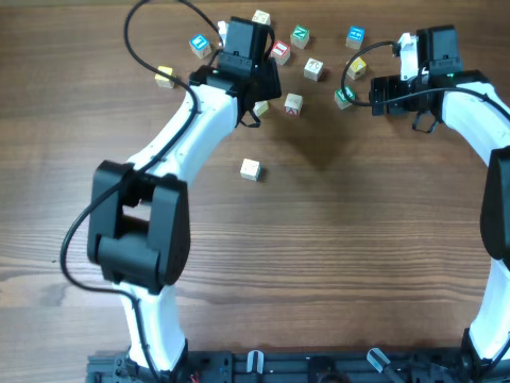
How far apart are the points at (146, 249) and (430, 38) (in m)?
0.521
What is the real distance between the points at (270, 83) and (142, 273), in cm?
42.2
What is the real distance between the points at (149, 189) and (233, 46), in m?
0.271
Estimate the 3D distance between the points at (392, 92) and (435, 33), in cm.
14.8
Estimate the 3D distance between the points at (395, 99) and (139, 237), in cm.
53.0
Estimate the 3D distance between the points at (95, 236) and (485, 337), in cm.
50.9
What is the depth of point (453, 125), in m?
0.669
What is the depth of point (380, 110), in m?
0.884
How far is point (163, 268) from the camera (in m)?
0.500
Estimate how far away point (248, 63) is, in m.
0.683
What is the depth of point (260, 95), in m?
0.821
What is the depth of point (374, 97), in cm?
87.0
